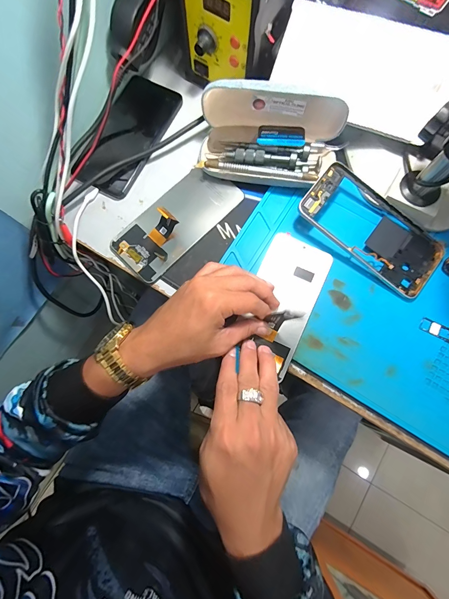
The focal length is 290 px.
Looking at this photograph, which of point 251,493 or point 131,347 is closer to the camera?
point 251,493

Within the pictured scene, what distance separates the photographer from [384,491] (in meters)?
0.927

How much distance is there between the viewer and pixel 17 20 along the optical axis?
25.9 centimetres

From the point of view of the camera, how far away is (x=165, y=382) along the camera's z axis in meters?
0.505

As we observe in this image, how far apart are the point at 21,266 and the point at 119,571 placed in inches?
14.27

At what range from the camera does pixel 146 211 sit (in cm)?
35.3

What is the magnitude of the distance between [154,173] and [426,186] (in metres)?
0.309

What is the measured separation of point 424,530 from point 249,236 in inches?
45.08

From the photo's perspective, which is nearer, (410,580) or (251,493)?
(251,493)

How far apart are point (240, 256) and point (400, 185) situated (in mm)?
197

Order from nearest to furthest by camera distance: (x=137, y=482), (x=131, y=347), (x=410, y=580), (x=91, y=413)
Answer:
(x=131, y=347) < (x=91, y=413) < (x=137, y=482) < (x=410, y=580)

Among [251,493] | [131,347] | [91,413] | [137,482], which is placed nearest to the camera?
[251,493]

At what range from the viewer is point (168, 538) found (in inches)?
14.11

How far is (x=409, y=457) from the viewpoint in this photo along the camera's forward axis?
0.914 meters

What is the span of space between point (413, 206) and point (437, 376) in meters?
0.186

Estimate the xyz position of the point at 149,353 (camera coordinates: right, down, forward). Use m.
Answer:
(-0.070, 0.050, 0.271)

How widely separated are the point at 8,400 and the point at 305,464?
400 millimetres

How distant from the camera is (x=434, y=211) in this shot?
323mm

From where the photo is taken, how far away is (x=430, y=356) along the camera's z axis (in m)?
0.317

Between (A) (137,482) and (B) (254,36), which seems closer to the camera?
(B) (254,36)

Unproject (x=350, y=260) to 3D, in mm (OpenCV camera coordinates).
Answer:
(147, -46, 341)

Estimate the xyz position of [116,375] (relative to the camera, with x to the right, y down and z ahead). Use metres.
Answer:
(-0.105, 0.075, 0.287)

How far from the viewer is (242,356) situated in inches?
11.83
